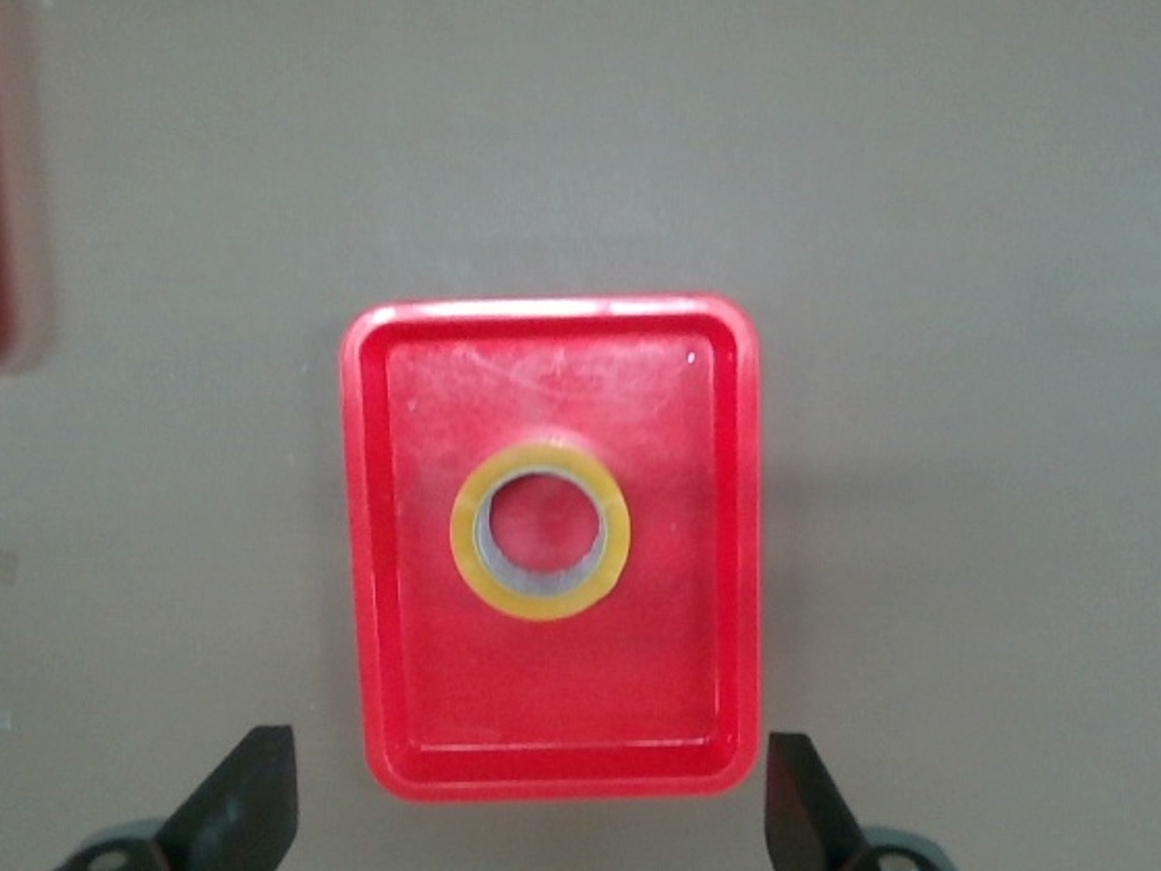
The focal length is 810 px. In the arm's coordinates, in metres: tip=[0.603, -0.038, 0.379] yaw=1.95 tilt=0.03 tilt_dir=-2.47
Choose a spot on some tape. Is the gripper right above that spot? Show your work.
Tape: pixel (540, 531)
Spot straight below the gripper: (576, 499)
Gap right in the image ≈ -0.025 m
Gap up in the image ≈ -0.022 m
Image right, in the arm's axes = (cos(yaw), sin(yaw)) = (cos(1.95), sin(1.95)) = (-0.370, 0.929)
Image up, in the arm's axes = (-sin(yaw), cos(yaw)) = (-0.929, -0.370)
Move = gap right · image right + gap up · image up = -0.025 · (-0.370, 0.929) + (-0.022) · (-0.929, -0.370) = (0.030, -0.015) m
Goal = tip + move = (0.603, -0.038) + (0.030, -0.015) = (0.633, -0.053) m
Distance to move = √(0.030² + (-0.015)²) = 0.034 m
Lined up (within 0.02 m)? 0.034 ≥ 0.02, so no
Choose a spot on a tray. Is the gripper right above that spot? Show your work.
Tray: pixel (399, 685)
Spot straight below the gripper: (576, 499)
Gap right in the image ≈ -0.124 m
Gap up in the image ≈ -0.127 m
Image right, in the arm's axes = (cos(yaw), sin(yaw)) = (cos(1.95), sin(1.95)) = (-0.370, 0.929)
Image up, in the arm's axes = (-sin(yaw), cos(yaw)) = (-0.929, -0.370)
Move = gap right · image right + gap up · image up = -0.124 · (-0.370, 0.929) + (-0.127) · (-0.929, -0.370) = (0.164, -0.068) m
Goal = tip + move = (0.603, -0.038) + (0.164, -0.068) = (0.767, -0.106) m
Distance to move = √(0.164² + (-0.068)²) = 0.178 m
Lined up (within 0.02 m)? 0.178 ≥ 0.02, so no
